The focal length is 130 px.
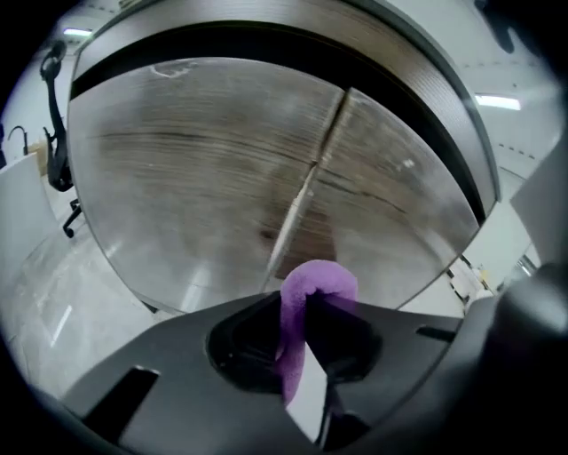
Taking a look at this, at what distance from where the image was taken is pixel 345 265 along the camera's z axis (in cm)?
15.0

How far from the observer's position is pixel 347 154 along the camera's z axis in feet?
0.274

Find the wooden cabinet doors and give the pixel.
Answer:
(222, 169)

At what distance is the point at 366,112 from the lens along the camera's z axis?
0.066 m

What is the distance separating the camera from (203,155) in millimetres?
81

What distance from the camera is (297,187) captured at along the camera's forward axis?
0.097m

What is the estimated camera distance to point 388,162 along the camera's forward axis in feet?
0.277

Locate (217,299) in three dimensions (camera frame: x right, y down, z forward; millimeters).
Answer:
(-119, 126, 202)

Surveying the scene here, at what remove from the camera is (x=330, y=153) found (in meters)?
0.084

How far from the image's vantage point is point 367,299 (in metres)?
0.208

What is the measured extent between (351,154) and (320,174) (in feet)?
0.089

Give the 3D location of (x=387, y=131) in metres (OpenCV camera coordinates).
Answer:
(0.074, -0.070, 0.071)

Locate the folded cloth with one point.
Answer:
[312, 275]
